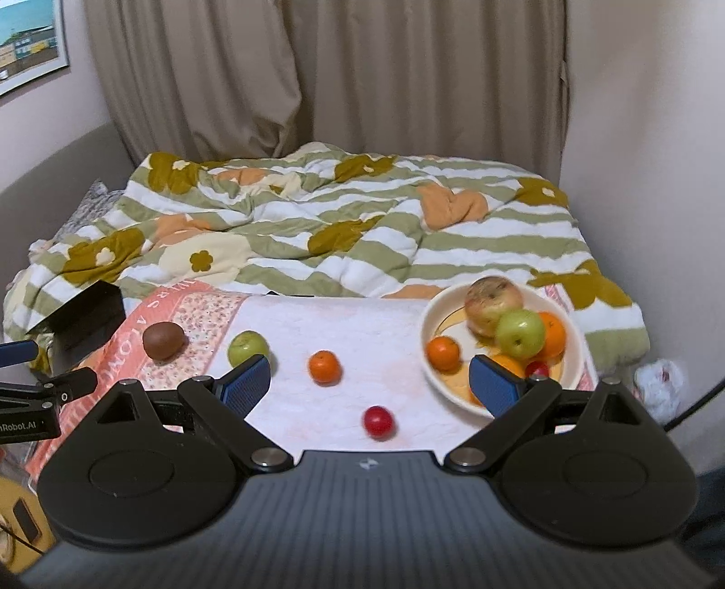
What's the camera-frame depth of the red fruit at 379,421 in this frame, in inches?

11.8in

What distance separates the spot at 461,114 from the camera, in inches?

50.3in

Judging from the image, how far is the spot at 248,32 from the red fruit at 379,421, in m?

1.393m

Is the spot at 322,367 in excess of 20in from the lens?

No

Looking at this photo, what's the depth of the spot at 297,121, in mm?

1329mm

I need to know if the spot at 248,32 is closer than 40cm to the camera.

No

